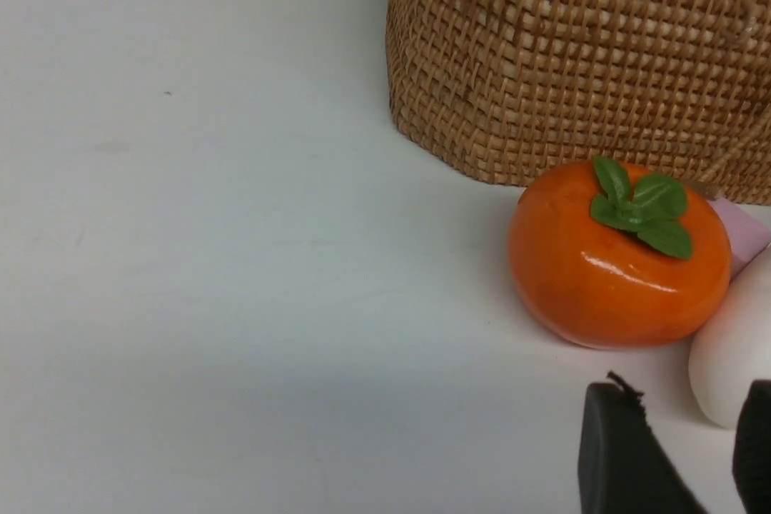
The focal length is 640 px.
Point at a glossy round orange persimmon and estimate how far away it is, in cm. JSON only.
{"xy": [620, 297], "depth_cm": 21.9}
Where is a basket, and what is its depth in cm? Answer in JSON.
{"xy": [715, 91], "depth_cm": 30.3}
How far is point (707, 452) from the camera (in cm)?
24.3
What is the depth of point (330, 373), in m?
0.23
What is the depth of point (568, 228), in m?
0.22
